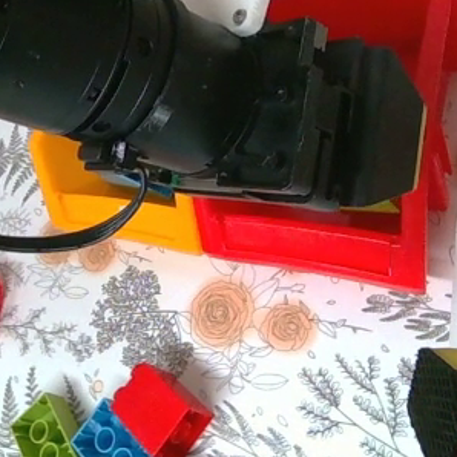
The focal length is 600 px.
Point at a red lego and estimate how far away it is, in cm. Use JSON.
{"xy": [155, 407], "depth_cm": 31.4}
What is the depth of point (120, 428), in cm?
33.3
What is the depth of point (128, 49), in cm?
17.4
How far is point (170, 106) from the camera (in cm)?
18.8
